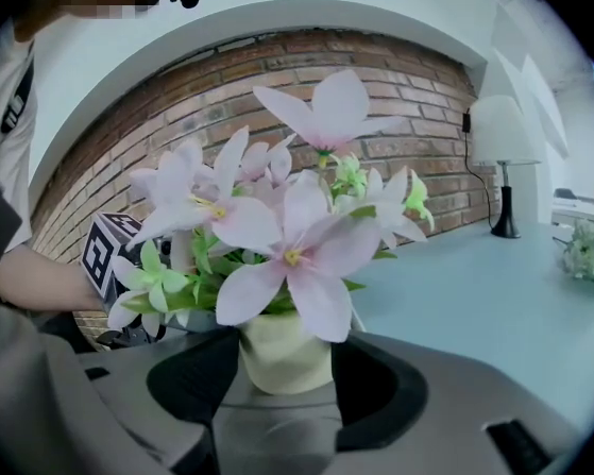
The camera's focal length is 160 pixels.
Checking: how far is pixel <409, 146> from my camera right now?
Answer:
363 mm.
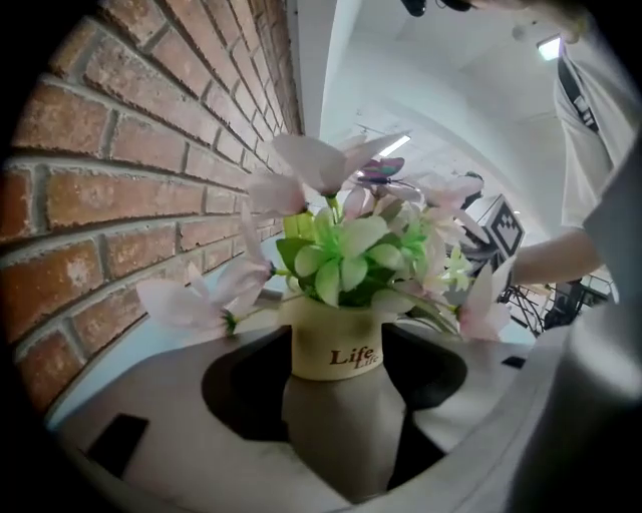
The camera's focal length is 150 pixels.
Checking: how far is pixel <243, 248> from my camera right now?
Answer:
419 mm.
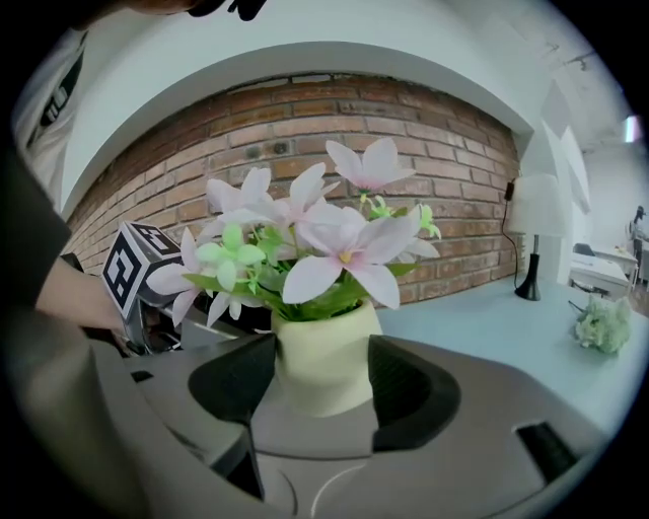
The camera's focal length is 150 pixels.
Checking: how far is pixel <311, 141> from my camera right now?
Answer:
317 mm.
